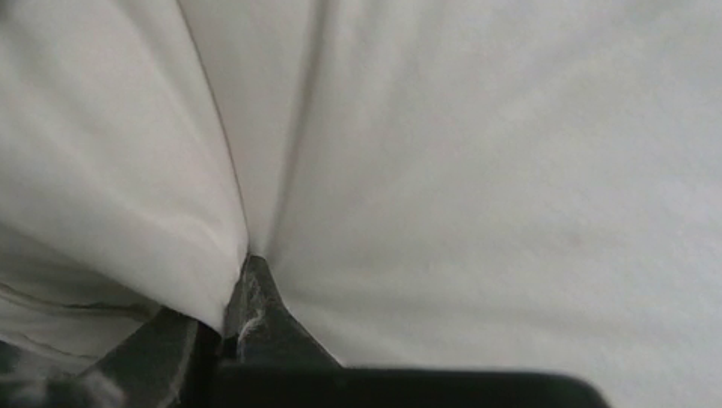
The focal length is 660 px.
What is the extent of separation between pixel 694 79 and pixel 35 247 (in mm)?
186

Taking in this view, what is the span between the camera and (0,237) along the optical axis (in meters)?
0.115

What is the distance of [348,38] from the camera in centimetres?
16.0

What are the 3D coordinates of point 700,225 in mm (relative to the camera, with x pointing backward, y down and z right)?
(-203, 6, 96)

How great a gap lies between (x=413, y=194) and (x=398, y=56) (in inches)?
1.41

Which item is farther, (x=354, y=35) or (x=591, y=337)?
(x=591, y=337)

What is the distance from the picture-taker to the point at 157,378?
7.5cm

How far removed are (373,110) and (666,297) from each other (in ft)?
0.338

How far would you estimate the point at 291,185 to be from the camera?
0.157m

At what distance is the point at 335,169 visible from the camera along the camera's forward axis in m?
0.163

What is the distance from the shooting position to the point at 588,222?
0.192 meters

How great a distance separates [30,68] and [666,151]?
0.566 feet

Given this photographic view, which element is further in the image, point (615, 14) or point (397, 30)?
point (615, 14)

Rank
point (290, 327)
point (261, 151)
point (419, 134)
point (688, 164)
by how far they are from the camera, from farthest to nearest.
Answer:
point (688, 164)
point (419, 134)
point (261, 151)
point (290, 327)

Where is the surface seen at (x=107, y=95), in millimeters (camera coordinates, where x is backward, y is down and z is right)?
(-117, -20, -47)

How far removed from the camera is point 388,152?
17.0 cm

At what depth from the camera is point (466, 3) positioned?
0.175m

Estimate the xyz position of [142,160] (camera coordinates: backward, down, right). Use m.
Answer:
(-0.119, -0.008, -0.041)

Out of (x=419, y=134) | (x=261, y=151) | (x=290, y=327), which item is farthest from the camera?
(x=419, y=134)

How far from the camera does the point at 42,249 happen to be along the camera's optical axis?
0.380ft

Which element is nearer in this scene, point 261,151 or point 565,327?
point 261,151

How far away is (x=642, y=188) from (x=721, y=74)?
0.141ft
